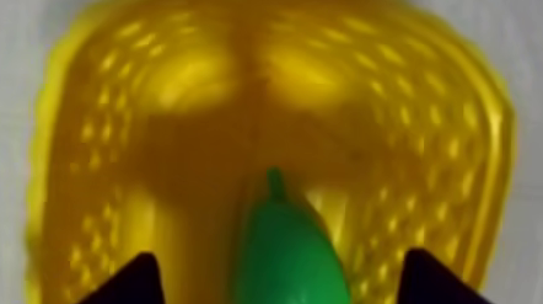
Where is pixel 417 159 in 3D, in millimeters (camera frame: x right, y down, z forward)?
(72, 4, 228)

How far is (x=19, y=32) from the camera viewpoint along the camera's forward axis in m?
0.231

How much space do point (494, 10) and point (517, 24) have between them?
0.064ft

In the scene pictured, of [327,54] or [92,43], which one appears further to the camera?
[327,54]

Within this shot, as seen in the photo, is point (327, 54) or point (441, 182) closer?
point (441, 182)

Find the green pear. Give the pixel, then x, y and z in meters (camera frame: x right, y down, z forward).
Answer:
(286, 267), at (0.007, 0.053, 0.214)

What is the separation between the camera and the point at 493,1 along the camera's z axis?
0.863 feet

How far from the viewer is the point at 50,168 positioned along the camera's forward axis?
14.5cm

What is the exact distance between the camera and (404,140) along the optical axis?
0.235 metres

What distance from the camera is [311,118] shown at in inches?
10.07

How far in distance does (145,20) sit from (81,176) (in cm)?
6.9

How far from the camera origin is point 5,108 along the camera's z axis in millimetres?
236

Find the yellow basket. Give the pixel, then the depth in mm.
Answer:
(82, 111), 172 mm

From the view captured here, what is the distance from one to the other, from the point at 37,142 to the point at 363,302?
0.190 metres

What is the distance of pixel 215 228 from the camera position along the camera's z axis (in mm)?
256

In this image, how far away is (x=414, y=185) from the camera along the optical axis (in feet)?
0.753

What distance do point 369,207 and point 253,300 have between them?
0.085 meters

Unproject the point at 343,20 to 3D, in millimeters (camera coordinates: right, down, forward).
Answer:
(29, -53, 187)

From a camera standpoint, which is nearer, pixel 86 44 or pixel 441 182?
pixel 86 44
